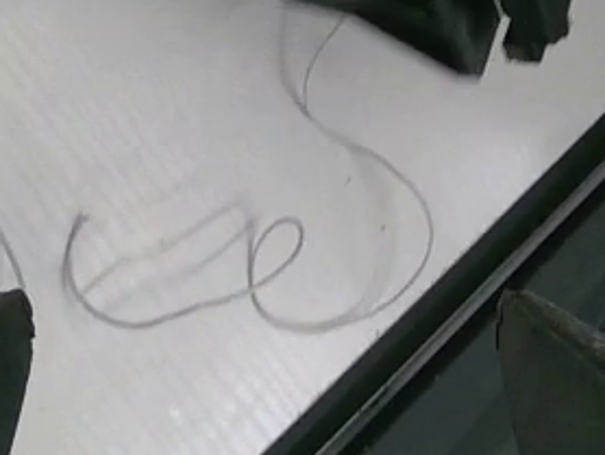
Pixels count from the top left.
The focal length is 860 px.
[INFO] shallower of the surface at (355, 288) and the surface at (129, 429): surface at (129, 429)
[INFO] the surface at (595, 242) vs the surface at (399, 325) nearer: surface at (399, 325)
[INFO] the surface at (329, 392) depth (mm): 361
[INFO] closer one (the surface at (90, 153), the surface at (549, 151)): surface at (90, 153)
